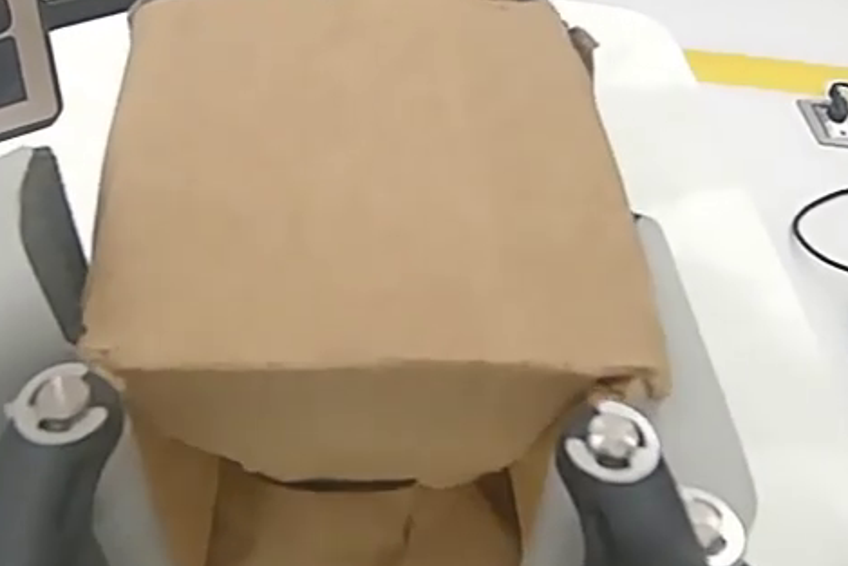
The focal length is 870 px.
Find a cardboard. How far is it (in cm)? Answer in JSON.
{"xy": [366, 264], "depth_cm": 10.8}
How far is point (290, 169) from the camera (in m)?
0.118
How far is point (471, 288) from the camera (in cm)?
10.6
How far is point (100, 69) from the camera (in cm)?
43.2
